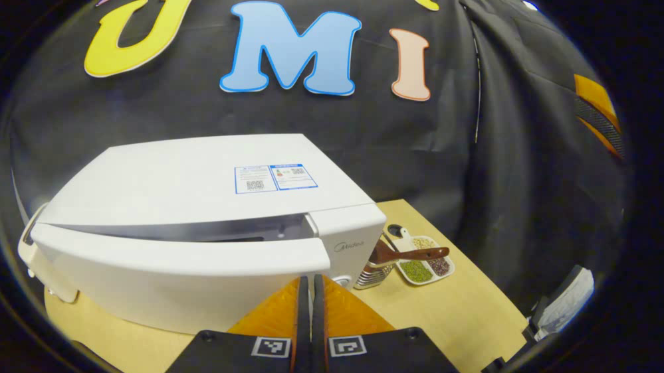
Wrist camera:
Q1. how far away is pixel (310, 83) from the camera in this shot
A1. It's roughly 491 mm from the lens.

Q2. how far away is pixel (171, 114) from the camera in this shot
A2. It's roughly 360 mm from the lens.

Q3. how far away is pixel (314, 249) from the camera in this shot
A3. It's roughly 151 mm from the lens.

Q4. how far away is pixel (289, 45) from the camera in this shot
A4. It's roughly 413 mm from the lens.

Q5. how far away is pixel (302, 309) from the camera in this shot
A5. It's roughly 95 mm from the lens.

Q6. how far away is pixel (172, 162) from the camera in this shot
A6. It's roughly 234 mm from the lens.

